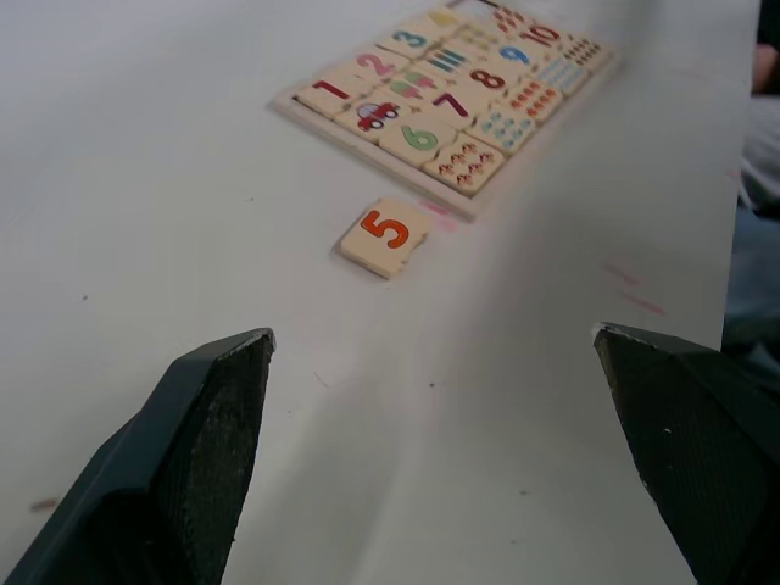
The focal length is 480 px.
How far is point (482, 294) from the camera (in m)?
0.194
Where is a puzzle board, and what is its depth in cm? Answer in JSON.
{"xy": [456, 98], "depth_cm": 26.3}
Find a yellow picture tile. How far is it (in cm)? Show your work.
Pixel: (380, 243)
Endpoints: (361, 218), (410, 253)
Apparent size = sqrt((410 - 361)^2 + (253 - 218)^2) = 60 px
True size: about 2.7 cm
Distance from the camera = focal length * true size / apparent size = 480 * 2.7 / 60 = 21.6 cm
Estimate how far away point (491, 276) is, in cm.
20.1
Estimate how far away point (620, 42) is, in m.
0.332
